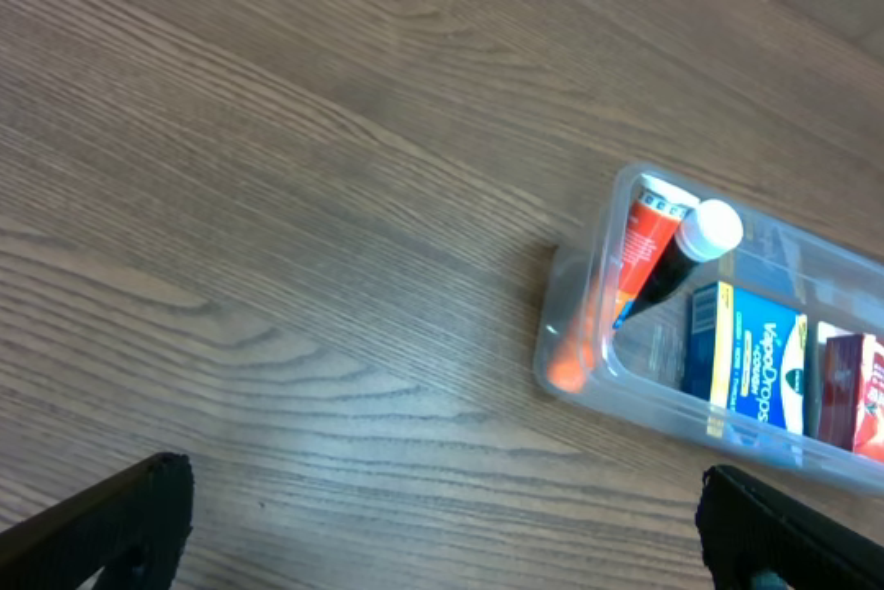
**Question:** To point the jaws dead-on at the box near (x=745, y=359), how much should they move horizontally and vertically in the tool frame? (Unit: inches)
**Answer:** The gripper should go 8.3 inches right and 5.1 inches down.

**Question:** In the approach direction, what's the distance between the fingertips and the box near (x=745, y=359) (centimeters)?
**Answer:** 24.2 centimeters.

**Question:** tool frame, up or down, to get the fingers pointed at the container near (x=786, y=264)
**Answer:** It's down in the gripper's frame.

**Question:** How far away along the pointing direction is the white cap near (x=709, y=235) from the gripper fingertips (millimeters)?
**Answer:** 205 millimeters or so.

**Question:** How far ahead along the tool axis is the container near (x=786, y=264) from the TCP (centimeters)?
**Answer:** It's 25.9 centimeters.

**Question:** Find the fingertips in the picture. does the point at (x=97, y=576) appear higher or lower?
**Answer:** The point at (x=97, y=576) is lower in the picture.

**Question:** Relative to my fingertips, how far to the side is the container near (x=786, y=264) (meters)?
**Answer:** Approximately 0.231 meters right.

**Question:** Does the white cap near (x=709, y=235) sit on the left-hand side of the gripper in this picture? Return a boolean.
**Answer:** false

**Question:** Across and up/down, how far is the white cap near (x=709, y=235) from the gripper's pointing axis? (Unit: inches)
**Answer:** Move 5.7 inches right and 1.0 inches down.

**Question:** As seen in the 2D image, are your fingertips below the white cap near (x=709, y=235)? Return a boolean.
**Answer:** True.

